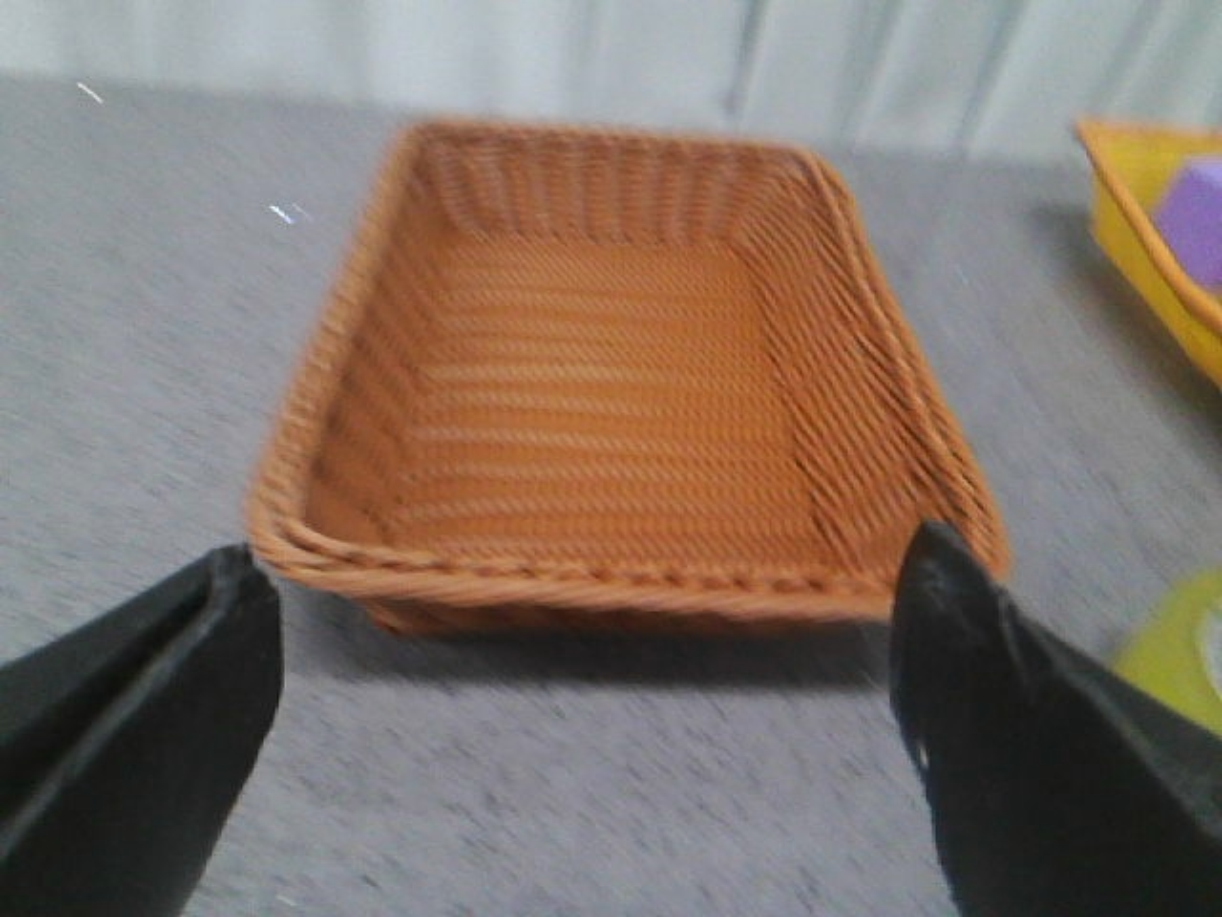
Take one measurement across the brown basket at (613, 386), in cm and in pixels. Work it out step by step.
Actual size ≈ 24.3 cm
Opposite edges: (297, 378), (929, 373)
Size in pixels = √((929 − 297)² + (378 − 373)²) = 632 px
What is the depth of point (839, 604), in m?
0.281
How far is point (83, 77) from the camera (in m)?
0.662
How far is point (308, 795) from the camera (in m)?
0.284
